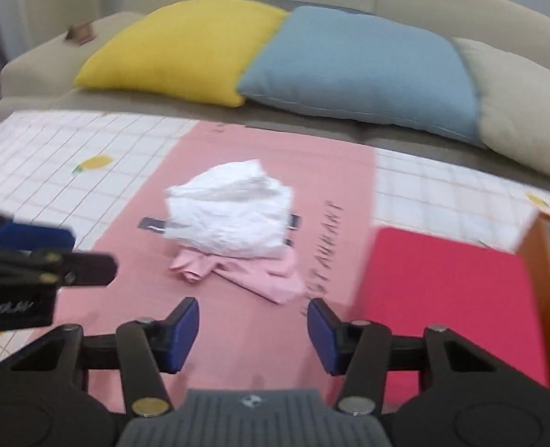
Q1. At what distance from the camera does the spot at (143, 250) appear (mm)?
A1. 357 mm

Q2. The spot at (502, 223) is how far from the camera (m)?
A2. 0.400 m

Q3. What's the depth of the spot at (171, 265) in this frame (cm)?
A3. 32.0 cm

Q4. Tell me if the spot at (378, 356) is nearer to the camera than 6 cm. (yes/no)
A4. no

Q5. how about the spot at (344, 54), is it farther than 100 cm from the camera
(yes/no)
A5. no

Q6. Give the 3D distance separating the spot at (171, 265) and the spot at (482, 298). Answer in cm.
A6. 26.2 cm

